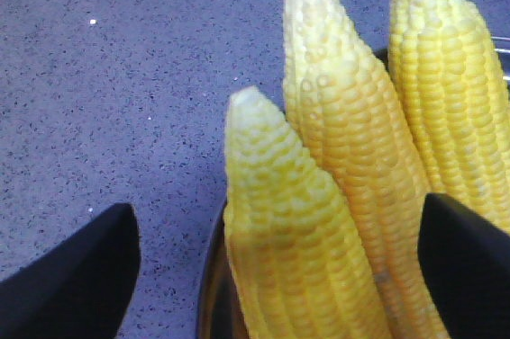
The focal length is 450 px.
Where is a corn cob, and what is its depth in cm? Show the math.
Location: (301, 269)
Opposite edges: (225, 245), (347, 210)
Size in the image = sqrt((347 - 225)**2 + (245 - 210)**2) = 127 px
True size ~ 4.0 cm
Distance from the camera = focal length * true size / size in the image = 450 * 4.0 / 127 = 14.2 cm
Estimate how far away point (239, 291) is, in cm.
14.6
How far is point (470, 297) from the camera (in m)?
0.096
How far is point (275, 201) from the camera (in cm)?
13.0
